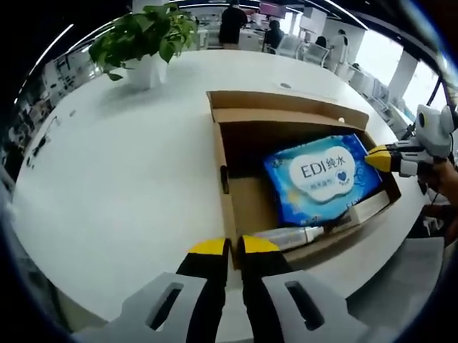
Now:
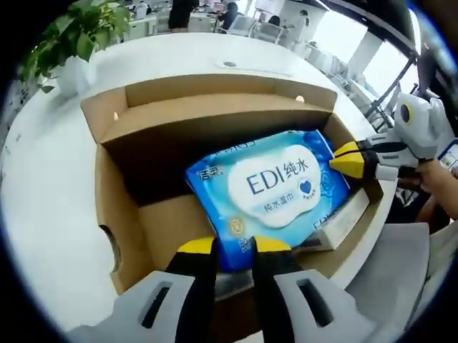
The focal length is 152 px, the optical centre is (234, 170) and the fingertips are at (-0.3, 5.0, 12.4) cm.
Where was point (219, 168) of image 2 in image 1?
[283, 161]
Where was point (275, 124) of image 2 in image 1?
[322, 132]
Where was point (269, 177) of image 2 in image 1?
[316, 167]
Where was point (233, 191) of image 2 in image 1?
[291, 175]
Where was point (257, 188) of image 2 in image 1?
[307, 173]
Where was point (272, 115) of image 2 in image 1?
[320, 126]
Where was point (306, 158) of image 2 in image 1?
[344, 155]
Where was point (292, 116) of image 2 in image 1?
[335, 129]
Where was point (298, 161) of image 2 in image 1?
[338, 158]
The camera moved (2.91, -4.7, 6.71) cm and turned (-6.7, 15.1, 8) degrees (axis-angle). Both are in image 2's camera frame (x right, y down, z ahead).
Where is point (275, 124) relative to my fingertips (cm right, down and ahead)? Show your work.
Same point in image 1: (322, 132)
Lens distortion: too large to triangulate
Estimated depth ≈ 15.9 cm
Right of the camera ≈ 4.5 cm
Down from the camera ≈ -5.1 cm
From the fingertips = (right, down, depth) − fingertips = (4.5, -5.1, 15.9) − (-0.3, 5.0, 12.4) = (4.8, -10.1, 3.5) cm
Would the fingertips close on that exact spot? no
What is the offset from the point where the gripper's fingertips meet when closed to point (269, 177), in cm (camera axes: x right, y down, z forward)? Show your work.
Same point in image 1: (316, 167)
Lens distortion: small
With the camera's turn undone = (316, 167) rotated by (6.7, -15.1, -8) degrees = (268, 142)
Disparity in y = 142 − 177 = -35 px
Pixels from centre = 142 − 170 = -28 px
Depth = (focal length × move down − pixels from centre × move ahead) ÷ disparity = (152 × (-4.7) − (-28) × 6.71) ÷ (-35) = (-714.4 − (-187.88)) ÷ (-35) = -526.52 ÷ (-35) = 15.0 cm
Right of the camera = (x − centre x) × depth ÷ focal length = (269 − 234) × 15.0 ÷ 152 = 3.5 cm
Down from the camera = (y − centre y) × depth ÷ focal length = (177 − 170) × 15.0 ÷ 152 = 0.7 cm
From the fingertips = (right, down, depth) − fingertips = (3.5, 0.7, 15.0) − (-0.3, 5.0, 12.4) = (3.8, -4.3, 2.6) cm
Would the fingertips close on that exact spot? no
